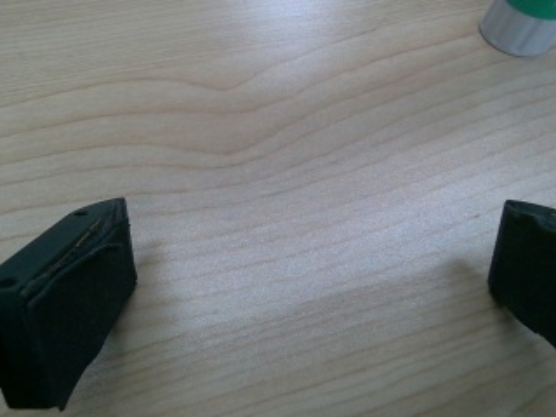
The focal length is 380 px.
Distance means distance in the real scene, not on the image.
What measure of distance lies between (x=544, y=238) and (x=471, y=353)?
3.5cm

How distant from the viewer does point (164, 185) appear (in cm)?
10.9

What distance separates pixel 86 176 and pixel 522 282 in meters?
0.114

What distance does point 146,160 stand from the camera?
112 mm

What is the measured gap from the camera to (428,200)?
10.7 centimetres

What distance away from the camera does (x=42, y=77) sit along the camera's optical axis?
0.412ft

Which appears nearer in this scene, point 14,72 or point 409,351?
point 409,351

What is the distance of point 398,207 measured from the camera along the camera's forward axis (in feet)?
0.347

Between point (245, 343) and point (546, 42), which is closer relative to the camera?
point (245, 343)

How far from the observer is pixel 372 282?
9.7 centimetres

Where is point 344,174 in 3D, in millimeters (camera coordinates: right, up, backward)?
(19, 10, -110)

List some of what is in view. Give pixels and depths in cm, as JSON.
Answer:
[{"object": "glue stick", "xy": [532, 19], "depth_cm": 11.8}]

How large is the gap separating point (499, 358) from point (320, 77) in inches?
3.75

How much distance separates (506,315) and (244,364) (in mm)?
66

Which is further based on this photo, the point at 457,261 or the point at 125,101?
the point at 125,101

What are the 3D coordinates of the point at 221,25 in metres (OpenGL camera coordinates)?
(-0.020, 0.066, -0.136)

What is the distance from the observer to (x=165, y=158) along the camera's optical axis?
112 millimetres

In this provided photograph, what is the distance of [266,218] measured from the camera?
105 millimetres
